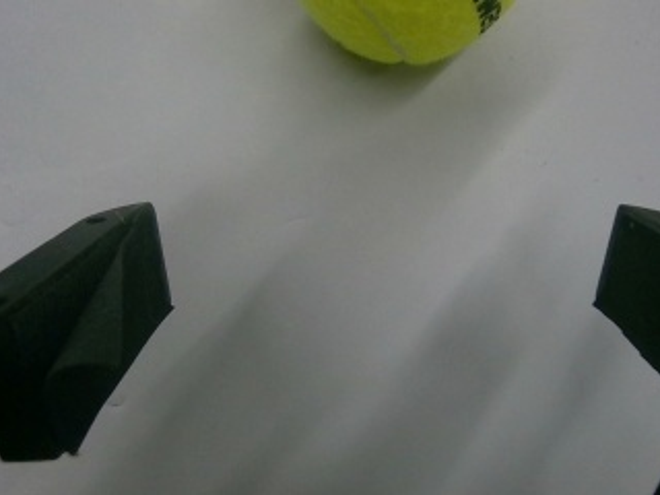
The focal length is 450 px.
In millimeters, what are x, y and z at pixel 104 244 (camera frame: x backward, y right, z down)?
(-75, -37, -1)

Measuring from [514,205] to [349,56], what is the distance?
0.068 meters

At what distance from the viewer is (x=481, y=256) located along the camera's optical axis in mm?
119

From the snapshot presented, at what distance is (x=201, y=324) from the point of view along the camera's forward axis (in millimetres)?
113

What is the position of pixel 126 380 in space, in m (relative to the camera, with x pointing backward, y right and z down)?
(-0.109, -0.048, 0.031)

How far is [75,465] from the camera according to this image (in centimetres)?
10.3

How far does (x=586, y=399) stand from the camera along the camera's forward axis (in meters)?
0.108

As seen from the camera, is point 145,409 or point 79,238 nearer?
point 79,238

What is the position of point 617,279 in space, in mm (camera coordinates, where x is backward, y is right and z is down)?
(-85, 57, 6)

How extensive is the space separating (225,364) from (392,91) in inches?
3.61

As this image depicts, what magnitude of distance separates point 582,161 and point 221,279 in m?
0.110

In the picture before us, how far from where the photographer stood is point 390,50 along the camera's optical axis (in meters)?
0.117

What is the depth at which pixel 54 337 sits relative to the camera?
0.064 metres

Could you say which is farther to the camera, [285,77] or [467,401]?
[285,77]

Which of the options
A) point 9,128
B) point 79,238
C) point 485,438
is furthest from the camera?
point 9,128

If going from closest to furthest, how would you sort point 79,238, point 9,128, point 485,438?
1. point 79,238
2. point 485,438
3. point 9,128

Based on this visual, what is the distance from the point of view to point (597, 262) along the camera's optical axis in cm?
11.9

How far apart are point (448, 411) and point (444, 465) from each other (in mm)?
12

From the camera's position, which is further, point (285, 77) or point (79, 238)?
point (285, 77)

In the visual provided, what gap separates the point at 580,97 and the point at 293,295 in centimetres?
11.0

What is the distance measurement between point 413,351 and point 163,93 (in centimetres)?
10.2

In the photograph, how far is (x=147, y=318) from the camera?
88mm

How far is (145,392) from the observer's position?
0.108 metres
